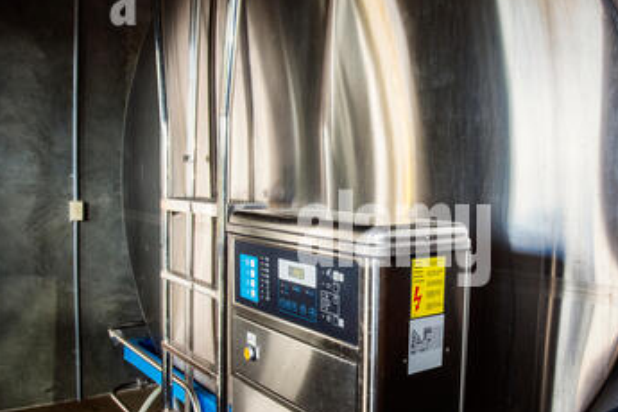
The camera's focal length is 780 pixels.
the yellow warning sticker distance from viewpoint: 1.65 m
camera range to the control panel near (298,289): 1.82 m
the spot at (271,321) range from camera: 1.92 m
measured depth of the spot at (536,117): 1.69 m
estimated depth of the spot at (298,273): 1.82 m
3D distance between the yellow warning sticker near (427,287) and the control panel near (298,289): 0.34 m
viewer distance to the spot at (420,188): 1.90 m
